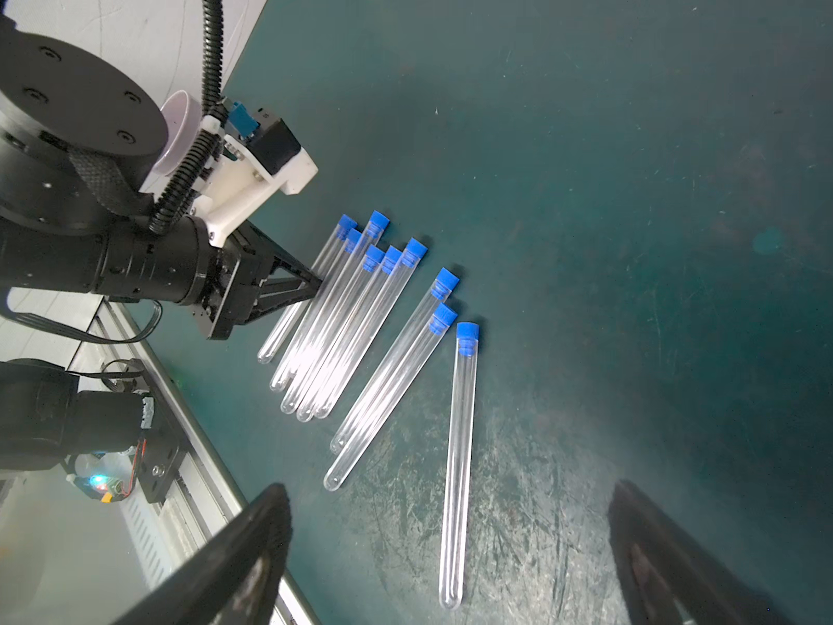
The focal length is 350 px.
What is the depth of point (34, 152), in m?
0.156
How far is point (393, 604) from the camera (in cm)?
22.7
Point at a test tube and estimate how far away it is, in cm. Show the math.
Pixel: (417, 354)
Edge pixels: (326, 488), (448, 308)
Size in the image = sqrt((448 - 326)**2 + (488 - 308)**2) = 217 px
Physical size ~ 16.4 cm
Depth = focal length * physical size / size in the image = 350 * 16.4 / 217 = 26.5 cm
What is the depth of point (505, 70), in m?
0.301
